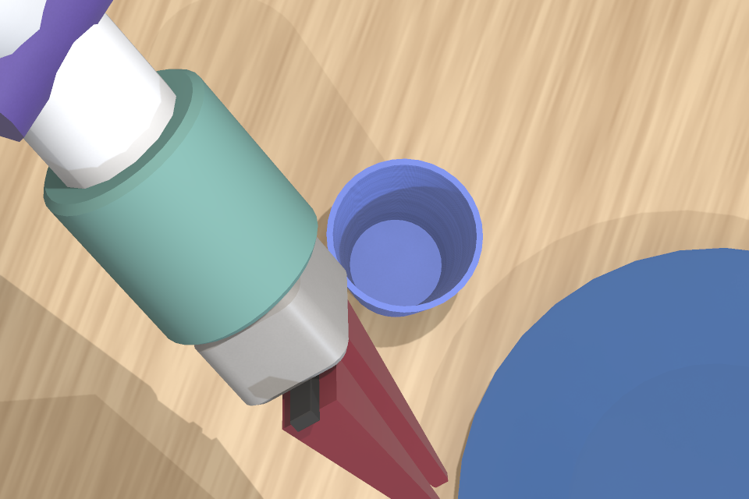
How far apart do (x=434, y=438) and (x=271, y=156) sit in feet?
0.547

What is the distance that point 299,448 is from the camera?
1.397m

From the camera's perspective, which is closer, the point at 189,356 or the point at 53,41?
the point at 53,41

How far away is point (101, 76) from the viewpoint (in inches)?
38.64

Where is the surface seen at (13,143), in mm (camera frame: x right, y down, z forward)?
(-184, -54, 1419)

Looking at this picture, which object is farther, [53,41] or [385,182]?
[385,182]

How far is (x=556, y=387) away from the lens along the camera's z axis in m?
1.397

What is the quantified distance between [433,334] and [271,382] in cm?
36.8

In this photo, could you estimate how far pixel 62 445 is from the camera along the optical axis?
1392 mm

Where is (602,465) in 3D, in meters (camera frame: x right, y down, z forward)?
(0.115, 0.109, 1.399)

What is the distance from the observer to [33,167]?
1.417 metres

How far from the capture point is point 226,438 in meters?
1.397

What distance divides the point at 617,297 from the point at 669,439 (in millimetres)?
76

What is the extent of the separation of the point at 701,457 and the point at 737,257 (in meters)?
0.102

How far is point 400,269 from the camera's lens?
141.2 centimetres

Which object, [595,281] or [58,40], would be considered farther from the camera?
[595,281]

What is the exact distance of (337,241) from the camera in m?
1.354
